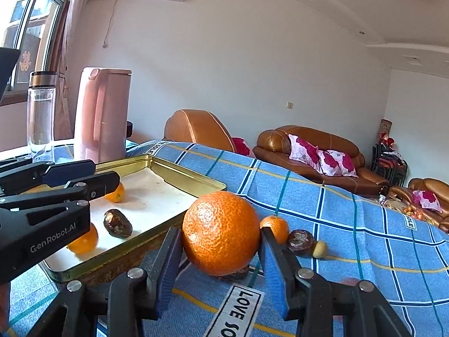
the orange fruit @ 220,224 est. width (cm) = 4.0
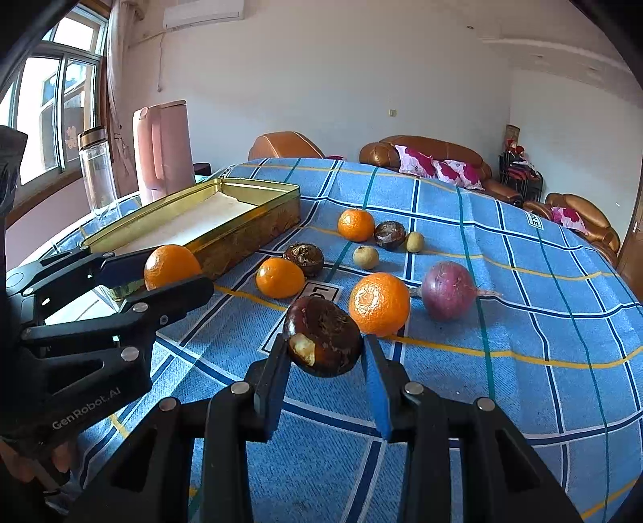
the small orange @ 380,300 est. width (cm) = 4.5
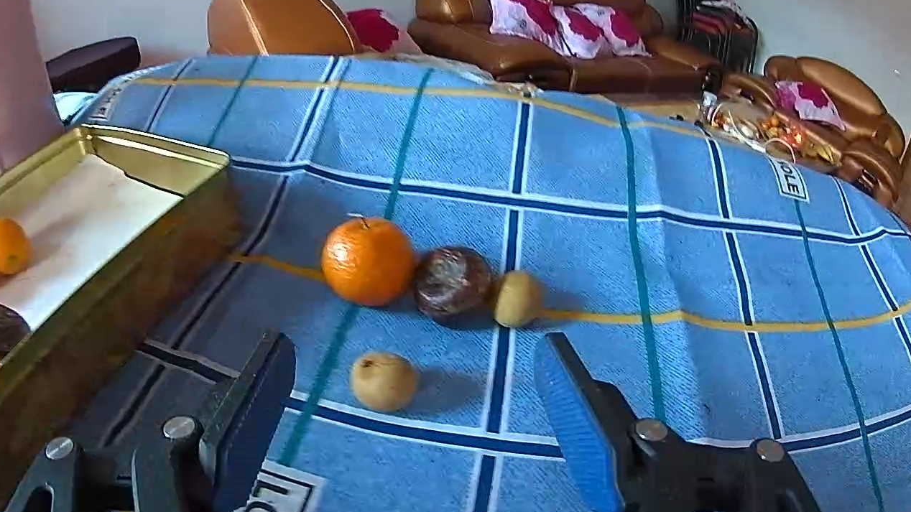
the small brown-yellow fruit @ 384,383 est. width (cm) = 2.7
